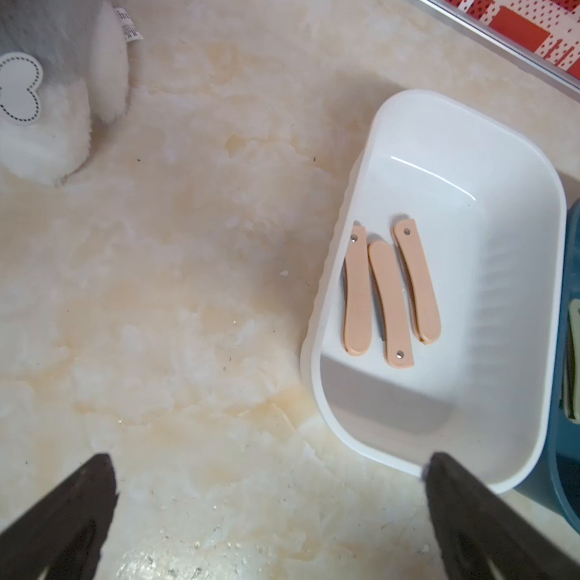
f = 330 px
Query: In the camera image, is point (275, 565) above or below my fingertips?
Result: below
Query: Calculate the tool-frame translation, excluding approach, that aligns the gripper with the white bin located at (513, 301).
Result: 19.5 centimetres to the right / 3.9 centimetres down
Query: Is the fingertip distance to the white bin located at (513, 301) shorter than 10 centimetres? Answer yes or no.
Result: no
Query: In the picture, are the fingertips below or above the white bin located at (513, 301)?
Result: below
